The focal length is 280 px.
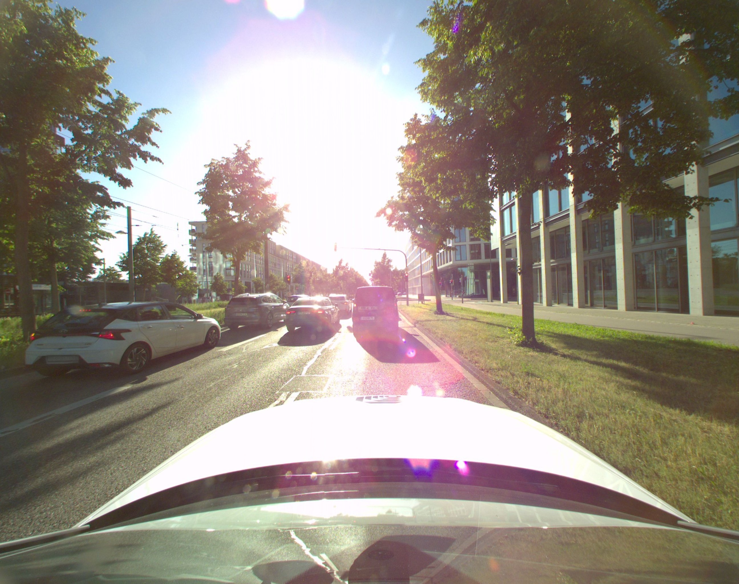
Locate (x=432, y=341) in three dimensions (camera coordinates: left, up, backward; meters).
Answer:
(-1.77, -1.55, -8.51)

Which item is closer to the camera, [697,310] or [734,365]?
[734,365]

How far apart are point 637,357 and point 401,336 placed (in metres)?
5.87

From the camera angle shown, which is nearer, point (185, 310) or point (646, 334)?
point (185, 310)

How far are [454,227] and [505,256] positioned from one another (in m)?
41.3

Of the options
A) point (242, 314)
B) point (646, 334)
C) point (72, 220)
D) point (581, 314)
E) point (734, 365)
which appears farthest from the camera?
point (581, 314)

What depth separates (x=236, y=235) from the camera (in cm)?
1518

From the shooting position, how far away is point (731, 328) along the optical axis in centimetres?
895

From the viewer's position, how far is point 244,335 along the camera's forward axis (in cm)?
1048

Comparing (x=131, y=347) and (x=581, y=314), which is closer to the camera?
(x=131, y=347)

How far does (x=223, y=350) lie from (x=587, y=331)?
1139cm

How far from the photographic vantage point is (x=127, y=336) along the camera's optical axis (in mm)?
5453

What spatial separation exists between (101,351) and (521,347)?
872 cm

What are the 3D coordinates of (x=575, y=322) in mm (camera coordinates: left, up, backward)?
(-9137, -1426, -12565)

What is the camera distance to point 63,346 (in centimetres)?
510

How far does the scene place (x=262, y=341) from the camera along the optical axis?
910 centimetres

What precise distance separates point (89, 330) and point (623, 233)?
907 inches

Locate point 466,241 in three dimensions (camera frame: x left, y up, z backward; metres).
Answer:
(-17.30, 9.00, -51.90)

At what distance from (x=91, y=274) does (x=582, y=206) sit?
43.1 m

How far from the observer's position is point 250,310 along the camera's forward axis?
11697 millimetres

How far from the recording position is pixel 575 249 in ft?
65.7

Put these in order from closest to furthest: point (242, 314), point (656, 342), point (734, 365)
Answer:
point (734, 365), point (656, 342), point (242, 314)

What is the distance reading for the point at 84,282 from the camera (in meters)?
29.8
